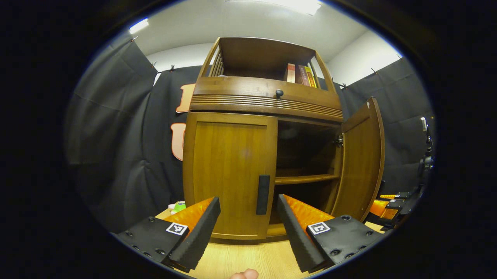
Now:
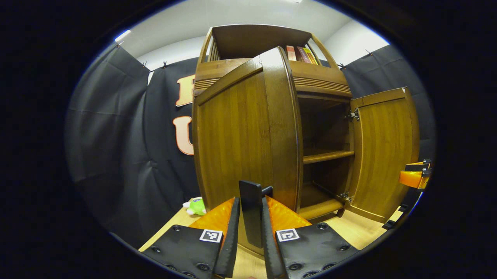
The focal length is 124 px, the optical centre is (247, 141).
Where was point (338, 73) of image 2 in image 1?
[333, 96]
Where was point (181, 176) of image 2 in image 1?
[170, 179]
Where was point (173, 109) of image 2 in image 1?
[173, 114]
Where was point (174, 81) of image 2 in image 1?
[178, 87]
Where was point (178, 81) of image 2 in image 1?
[182, 87]
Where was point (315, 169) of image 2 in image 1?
[300, 188]
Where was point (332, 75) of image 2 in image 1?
[327, 98]
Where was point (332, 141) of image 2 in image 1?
[318, 163]
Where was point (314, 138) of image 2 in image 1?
[303, 158]
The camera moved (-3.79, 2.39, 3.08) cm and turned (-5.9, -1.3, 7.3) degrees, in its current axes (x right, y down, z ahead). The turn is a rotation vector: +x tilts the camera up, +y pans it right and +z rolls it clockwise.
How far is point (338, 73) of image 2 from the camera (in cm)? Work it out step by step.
In image 1: (333, 96)
Lens distortion: too large to triangulate
Depth ≈ 32.9 cm
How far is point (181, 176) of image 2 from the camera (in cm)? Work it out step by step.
In image 1: (170, 179)
Lens distortion: too large to triangulate
Depth ≈ 85.8 cm
